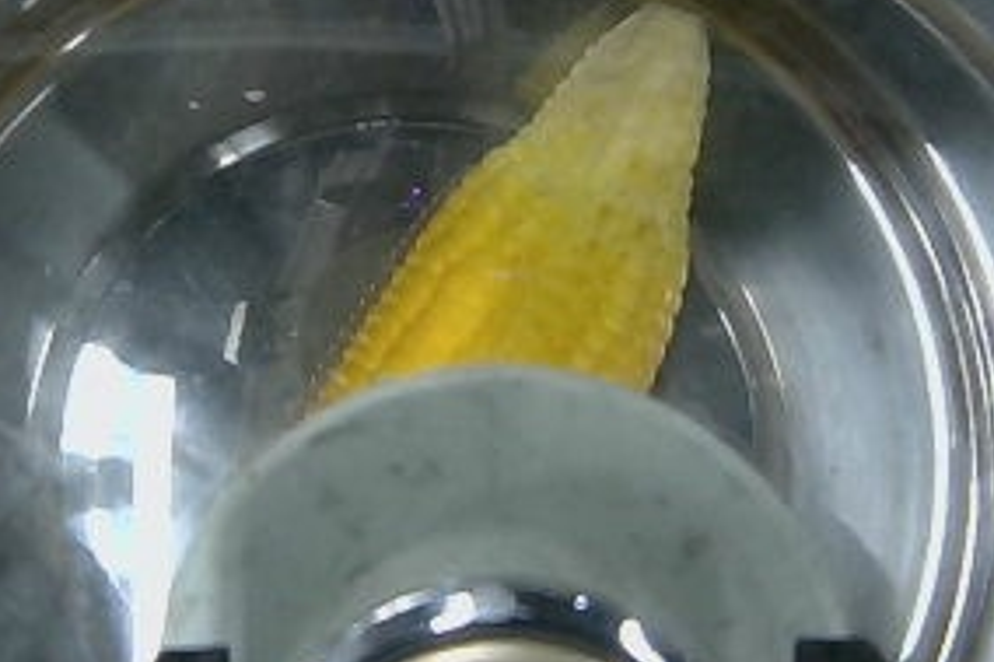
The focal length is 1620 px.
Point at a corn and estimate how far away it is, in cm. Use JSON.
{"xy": [547, 264], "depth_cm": 23.7}
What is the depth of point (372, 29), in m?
0.26
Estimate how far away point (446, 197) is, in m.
0.27
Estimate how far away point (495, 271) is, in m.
0.24
